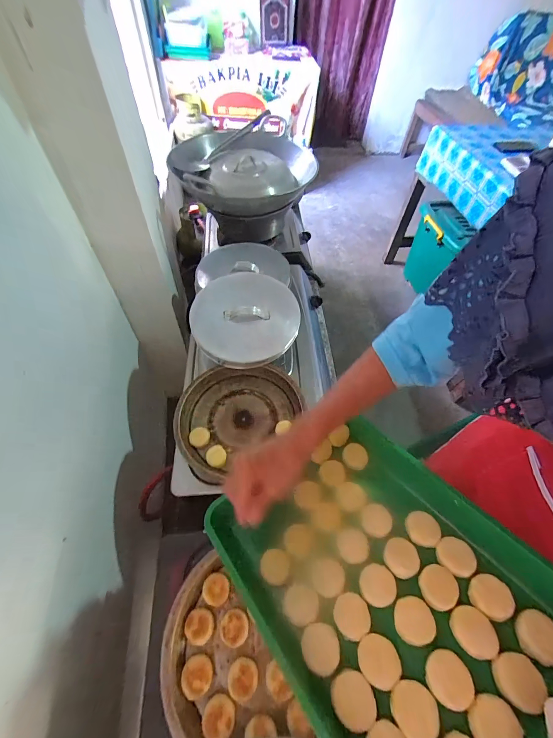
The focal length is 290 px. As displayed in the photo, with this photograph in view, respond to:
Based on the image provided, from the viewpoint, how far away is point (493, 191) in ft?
3.387

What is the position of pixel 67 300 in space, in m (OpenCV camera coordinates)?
(-0.583, -0.191, 0.823)

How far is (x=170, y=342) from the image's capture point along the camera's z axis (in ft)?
3.411

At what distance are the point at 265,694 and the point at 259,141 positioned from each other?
1269 millimetres

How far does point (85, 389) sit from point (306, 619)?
0.943 m

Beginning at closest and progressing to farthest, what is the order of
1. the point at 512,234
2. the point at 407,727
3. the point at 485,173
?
1. the point at 512,234
2. the point at 407,727
3. the point at 485,173

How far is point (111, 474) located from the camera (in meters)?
1.000

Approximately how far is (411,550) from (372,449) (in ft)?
0.461

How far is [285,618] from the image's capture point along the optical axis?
1.073ft

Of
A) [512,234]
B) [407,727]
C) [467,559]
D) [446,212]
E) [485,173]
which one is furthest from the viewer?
[446,212]

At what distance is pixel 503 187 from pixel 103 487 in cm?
169.5

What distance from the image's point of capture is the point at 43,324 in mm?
838

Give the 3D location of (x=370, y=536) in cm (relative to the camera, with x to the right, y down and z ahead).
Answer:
(12.0, 21.3, 37.5)

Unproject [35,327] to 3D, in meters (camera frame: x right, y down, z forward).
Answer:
(-0.684, -0.118, 0.834)

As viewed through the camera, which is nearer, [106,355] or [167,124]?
[106,355]

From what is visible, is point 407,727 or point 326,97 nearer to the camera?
point 407,727

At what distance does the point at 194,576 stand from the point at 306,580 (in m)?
0.193

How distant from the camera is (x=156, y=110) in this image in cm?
188.7

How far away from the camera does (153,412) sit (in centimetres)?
104.2

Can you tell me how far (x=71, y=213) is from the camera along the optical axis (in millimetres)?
650

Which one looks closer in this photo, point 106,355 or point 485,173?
point 106,355

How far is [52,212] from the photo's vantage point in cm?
64.3

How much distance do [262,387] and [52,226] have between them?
0.606 meters
